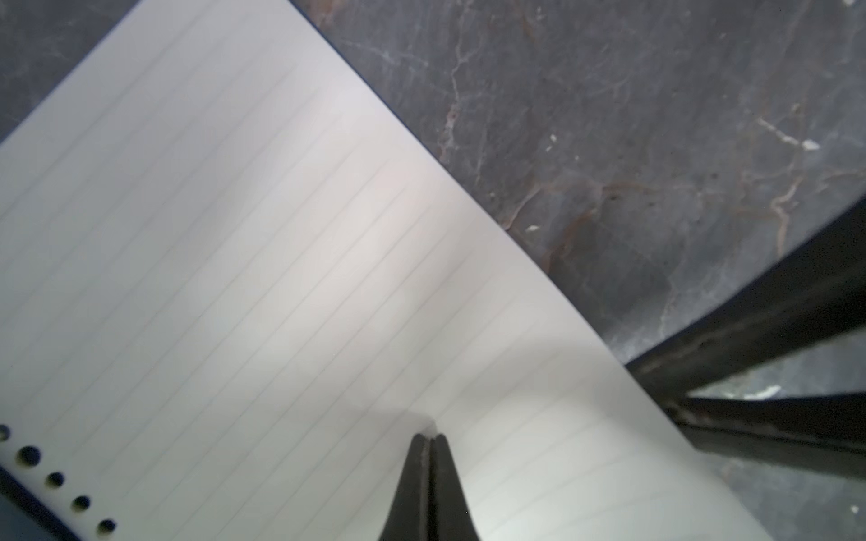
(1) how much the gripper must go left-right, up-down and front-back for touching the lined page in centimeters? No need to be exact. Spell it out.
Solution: Five centimetres to the left, four centimetres up, two centimetres forward
